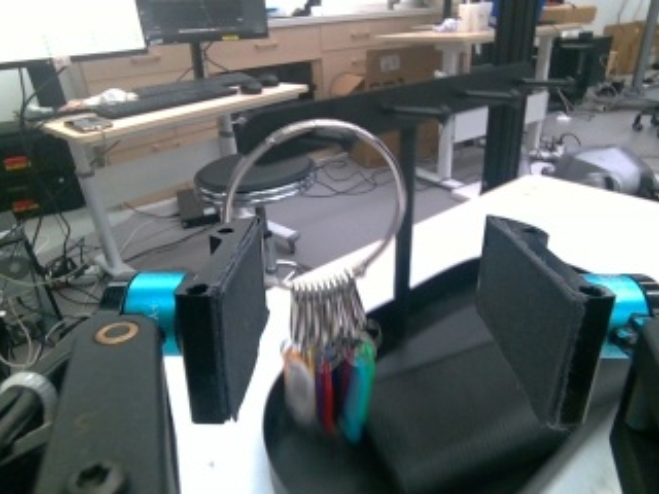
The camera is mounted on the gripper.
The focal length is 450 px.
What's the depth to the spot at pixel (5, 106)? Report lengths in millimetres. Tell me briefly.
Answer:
The range from the camera to the spot at pixel (5, 106) is 2393 mm.
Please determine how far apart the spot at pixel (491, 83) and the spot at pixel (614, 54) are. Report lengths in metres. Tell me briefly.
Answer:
Between the spot at pixel (491, 83) and the spot at pixel (614, 54), the distance is 4.320 m.
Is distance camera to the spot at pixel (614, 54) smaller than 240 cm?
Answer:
Nope
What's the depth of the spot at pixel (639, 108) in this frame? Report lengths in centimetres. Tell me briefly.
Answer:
The spot at pixel (639, 108) appears at a camera distance of 315.1 cm.
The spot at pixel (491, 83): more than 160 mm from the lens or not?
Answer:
Yep
